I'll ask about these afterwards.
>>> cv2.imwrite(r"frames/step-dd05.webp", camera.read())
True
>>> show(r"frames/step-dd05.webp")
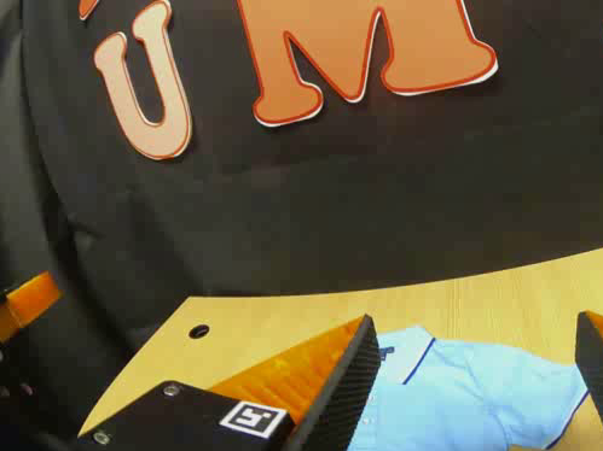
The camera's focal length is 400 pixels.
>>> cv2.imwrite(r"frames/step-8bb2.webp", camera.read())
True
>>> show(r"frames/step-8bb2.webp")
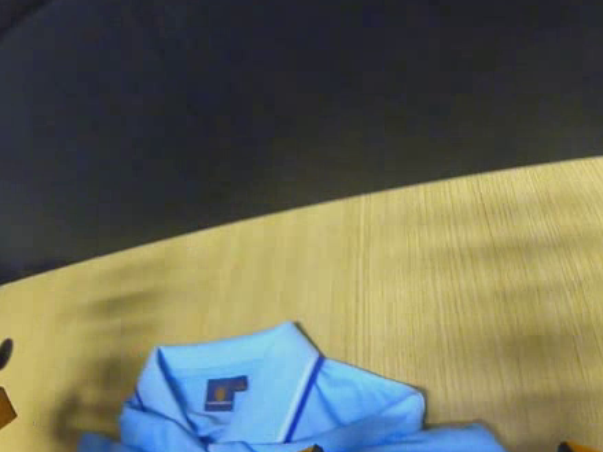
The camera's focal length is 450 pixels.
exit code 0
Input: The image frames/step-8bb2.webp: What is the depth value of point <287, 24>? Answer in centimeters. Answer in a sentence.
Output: Along the camera's viewing axis, point <287, 24> is 25 centimeters out.
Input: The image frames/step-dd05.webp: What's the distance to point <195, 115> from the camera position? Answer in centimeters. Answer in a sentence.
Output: The scene depth at point <195, 115> is 62 centimeters.
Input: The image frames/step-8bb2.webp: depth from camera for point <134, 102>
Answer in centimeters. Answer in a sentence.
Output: The scene depth at point <134, 102> is 31 centimeters.
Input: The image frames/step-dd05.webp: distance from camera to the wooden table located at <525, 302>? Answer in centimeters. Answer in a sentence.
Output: Relative to the camera, the wooden table located at <525, 302> sits at a depth of 49 centimeters.
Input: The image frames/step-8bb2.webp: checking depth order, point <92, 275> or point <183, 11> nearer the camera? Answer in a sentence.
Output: Of the two, point <92, 275> and point <183, 11>, the one nearest the camera is point <183, 11>.
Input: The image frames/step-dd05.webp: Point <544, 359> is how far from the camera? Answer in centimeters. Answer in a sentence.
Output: Point <544, 359> sits 38 centimeters from the camera.
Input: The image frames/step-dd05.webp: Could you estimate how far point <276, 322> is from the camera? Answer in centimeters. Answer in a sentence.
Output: From where the picture was taken, point <276, 322> is about 73 centimeters away.
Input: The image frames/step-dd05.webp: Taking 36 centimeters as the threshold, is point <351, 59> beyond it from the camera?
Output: Yes.
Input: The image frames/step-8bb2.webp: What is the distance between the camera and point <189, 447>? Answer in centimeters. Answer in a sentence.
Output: Point <189, 447> is at a depth of 27 centimeters.
